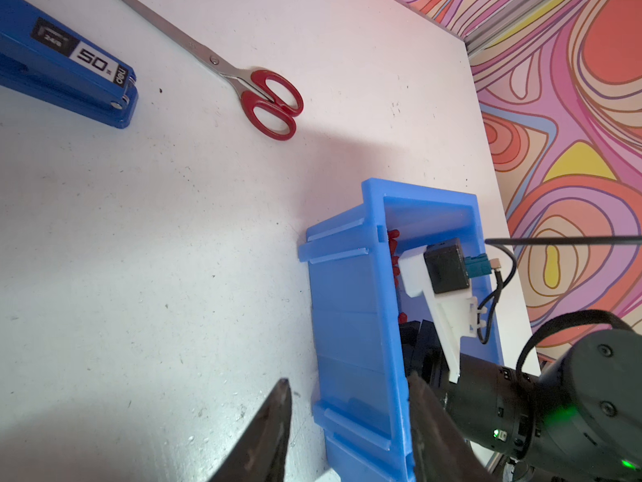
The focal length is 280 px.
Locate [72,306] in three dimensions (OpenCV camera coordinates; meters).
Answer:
(-0.151, 0.037, 0.186)

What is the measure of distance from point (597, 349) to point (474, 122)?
53.5 cm

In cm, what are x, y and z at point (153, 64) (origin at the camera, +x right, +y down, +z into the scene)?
(-13.2, -13.2, 23.3)

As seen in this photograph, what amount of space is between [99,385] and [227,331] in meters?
0.078

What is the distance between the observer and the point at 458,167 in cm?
48.3

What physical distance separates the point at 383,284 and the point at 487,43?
721 millimetres

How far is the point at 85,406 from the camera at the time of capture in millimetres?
181

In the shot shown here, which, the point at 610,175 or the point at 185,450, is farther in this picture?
the point at 610,175

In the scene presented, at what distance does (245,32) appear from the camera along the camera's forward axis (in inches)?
11.20

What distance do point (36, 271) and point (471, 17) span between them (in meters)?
0.778

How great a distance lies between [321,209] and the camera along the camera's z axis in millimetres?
300

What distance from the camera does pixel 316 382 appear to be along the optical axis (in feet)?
0.867

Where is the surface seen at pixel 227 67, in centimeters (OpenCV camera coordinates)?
(-8.5, -15.1, 26.3)

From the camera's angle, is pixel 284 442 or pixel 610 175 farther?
pixel 610 175

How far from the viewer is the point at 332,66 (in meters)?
0.345

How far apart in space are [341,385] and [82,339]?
18.0 cm

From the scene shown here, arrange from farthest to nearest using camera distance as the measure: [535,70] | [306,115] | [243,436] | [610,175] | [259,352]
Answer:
1. [535,70]
2. [610,175]
3. [306,115]
4. [259,352]
5. [243,436]

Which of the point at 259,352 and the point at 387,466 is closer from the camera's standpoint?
the point at 387,466

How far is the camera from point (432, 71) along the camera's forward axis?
1.599 ft

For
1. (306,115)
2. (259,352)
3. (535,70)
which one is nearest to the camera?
(259,352)

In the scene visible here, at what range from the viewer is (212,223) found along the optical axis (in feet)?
0.779

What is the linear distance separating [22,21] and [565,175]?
0.764m

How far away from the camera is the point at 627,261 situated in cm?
46.7
